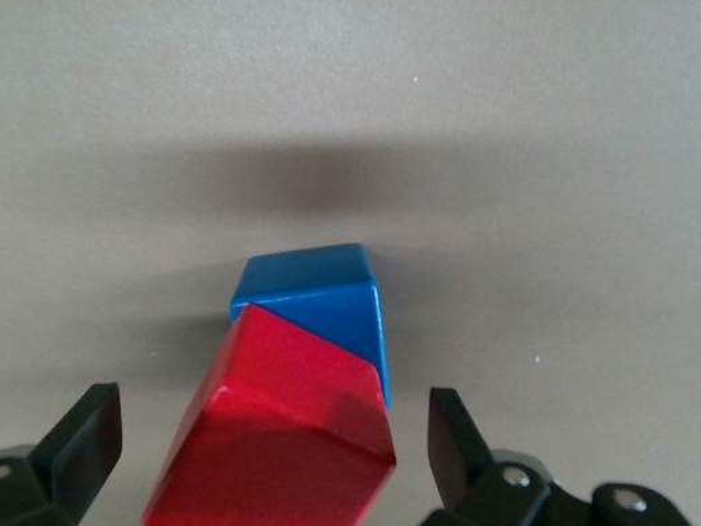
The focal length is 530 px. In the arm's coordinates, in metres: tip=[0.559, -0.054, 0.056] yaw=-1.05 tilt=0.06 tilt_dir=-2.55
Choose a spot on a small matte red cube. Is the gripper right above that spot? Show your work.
Small matte red cube: at (273, 437)
Going straight down, the gripper lands at: (279, 399)
Offset right in the image ≈ 0.001 m
Offset up in the image ≈ 0.009 m (as if seen from straight overhead; perspective puts the point's pixel below the landing spot)
Image right, in the arm's axes = (cos(yaw), sin(yaw)) = (cos(-1.05), sin(-1.05)) = (0.498, -0.867)
Image up, in the arm's axes = (-sin(yaw), cos(yaw)) = (0.867, 0.498)
Move = offset right · image right + offset up · image up = 0.001 · (0.498, -0.867) + 0.009 · (0.867, 0.498) = (0.008, 0.004) m
Target = tip + move = (0.559, -0.054) + (0.008, 0.004) = (0.567, -0.050) m
Length of the move = √(0.008² + 0.004²) = 0.009 m
Lined up (within 0.02 m)? 0.009 < 0.02, so yes
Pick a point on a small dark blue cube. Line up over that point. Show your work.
Small dark blue cube: at (326, 293)
Going straight down, the gripper lands at: (279, 399)
Offset right in the image ≈ 0.015 m
Offset up in the image ≈ 0.030 m
Image right, in the arm's axes = (cos(yaw), sin(yaw)) = (cos(-1.05), sin(-1.05)) = (0.498, -0.867)
Image up, in the arm's axes = (-sin(yaw), cos(yaw)) = (0.867, 0.498)
Move = offset right · image right + offset up · image up = 0.015 · (0.498, -0.867) + 0.030 · (0.867, 0.498) = (0.033, 0.002) m
Target = tip + move = (0.559, -0.054) + (0.033, 0.002) = (0.592, -0.052) m
Length of the move = √(0.033² + 0.002²) = 0.033 m
Lined up already (within 0.02 m)? 0.033 ≥ 0.02, so no
